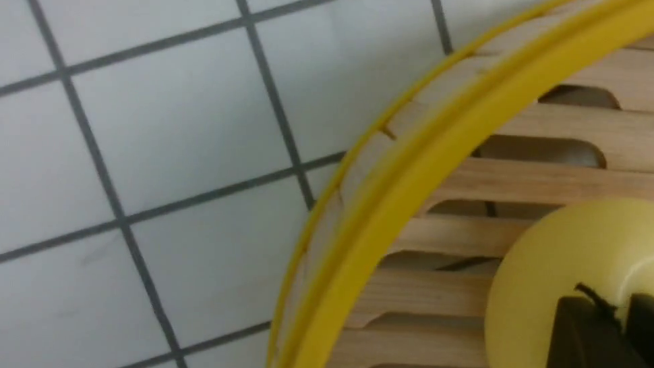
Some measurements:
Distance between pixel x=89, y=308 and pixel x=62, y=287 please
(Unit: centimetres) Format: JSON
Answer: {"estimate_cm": 0.9}
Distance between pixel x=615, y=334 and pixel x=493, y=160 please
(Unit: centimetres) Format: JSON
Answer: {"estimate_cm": 5.2}
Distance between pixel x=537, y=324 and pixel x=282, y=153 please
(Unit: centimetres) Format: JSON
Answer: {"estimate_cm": 8.5}
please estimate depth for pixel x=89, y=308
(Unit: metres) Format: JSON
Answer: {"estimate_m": 0.176}
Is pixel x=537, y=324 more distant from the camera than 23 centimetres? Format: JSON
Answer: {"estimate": false}
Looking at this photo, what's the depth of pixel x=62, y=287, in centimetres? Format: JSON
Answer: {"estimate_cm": 17.4}
